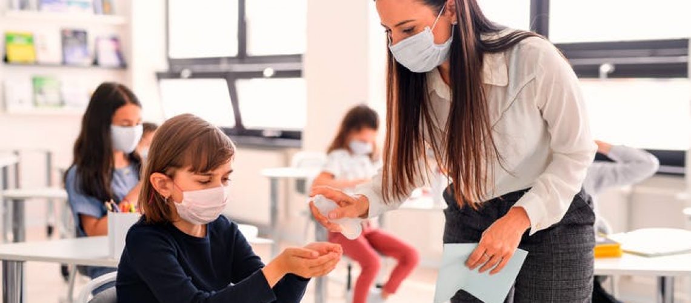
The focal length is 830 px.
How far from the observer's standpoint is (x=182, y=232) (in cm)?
172

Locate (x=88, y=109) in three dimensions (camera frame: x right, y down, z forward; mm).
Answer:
(-911, -147, 2941)

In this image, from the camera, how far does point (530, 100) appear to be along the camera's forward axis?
151cm

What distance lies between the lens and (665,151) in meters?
4.20

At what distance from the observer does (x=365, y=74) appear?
5.16 metres

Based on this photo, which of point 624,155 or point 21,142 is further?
point 21,142

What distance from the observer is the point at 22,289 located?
2.26 meters

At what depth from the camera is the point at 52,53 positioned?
6633 mm

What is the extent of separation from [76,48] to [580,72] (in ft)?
13.7

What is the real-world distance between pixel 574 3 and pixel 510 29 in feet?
10.2

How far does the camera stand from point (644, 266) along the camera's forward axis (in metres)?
2.12

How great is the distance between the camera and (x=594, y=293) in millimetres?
2006

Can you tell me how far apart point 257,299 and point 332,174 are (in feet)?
8.01

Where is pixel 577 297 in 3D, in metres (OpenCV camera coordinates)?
(0.44, 0.27, 1.56)

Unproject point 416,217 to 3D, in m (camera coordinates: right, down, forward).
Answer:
(0.44, 0.41, 5.12)

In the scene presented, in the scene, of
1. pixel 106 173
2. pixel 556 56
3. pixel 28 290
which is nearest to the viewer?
pixel 556 56

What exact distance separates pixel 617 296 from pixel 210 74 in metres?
4.04

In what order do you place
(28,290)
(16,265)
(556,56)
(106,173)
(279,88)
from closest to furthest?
1. (556,56)
2. (16,265)
3. (106,173)
4. (28,290)
5. (279,88)

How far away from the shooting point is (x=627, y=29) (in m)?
4.29

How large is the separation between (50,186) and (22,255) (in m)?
3.78

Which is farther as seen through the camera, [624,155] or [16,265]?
[624,155]

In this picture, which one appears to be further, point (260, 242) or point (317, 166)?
point (317, 166)

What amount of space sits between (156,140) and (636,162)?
84.2 inches
